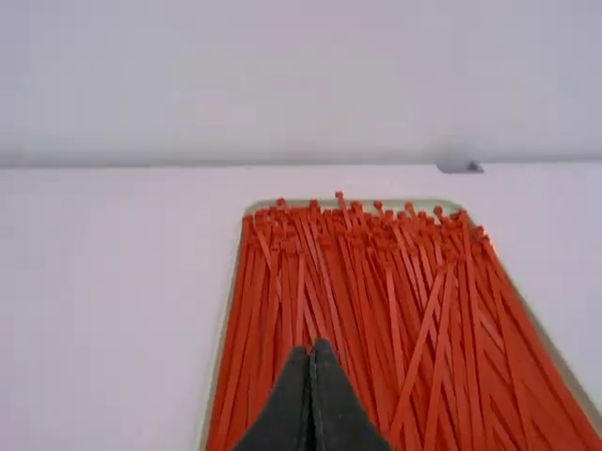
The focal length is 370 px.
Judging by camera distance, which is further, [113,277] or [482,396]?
[113,277]

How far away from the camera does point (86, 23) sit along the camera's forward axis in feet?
1.469

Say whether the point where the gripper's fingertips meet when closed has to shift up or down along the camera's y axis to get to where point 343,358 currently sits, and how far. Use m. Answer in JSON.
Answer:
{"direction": "down", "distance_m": 0.062}

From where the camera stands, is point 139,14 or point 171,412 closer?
point 171,412

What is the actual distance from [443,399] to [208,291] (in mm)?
213

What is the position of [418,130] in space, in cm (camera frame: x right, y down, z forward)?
(16.4, -14.9, 55.1)

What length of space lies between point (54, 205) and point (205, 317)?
0.286m

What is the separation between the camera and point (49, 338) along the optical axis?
11.59 inches

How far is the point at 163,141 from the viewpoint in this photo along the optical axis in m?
0.540

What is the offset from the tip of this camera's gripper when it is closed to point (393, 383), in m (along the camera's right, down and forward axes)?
(0.059, 0.075, 0.164)

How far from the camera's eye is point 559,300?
336 mm

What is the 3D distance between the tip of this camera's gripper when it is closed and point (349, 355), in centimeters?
19.5

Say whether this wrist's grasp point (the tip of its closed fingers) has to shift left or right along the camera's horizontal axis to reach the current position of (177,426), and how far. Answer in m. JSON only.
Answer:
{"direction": "left", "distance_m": 0.088}

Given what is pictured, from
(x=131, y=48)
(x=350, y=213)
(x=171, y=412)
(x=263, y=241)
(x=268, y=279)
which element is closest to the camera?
(x=171, y=412)

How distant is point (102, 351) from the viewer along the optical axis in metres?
0.285

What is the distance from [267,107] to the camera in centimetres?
52.0

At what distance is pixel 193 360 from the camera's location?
0.281 metres

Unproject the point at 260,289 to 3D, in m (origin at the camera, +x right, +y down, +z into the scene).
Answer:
(-0.044, 0.054, 0.327)

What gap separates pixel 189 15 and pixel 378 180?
0.321 metres

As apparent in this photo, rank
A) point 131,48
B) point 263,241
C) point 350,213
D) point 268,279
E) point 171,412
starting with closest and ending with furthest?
point 171,412
point 268,279
point 263,241
point 350,213
point 131,48

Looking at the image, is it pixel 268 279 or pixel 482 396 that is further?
pixel 268 279

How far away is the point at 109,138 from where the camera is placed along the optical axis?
0.535 m

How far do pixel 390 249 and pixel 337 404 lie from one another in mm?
314

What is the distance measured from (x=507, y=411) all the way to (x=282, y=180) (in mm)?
368

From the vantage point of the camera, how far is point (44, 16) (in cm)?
44.2

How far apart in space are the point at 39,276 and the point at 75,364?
0.125 metres

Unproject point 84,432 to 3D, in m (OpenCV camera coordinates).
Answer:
(-0.147, 0.133, 0.237)
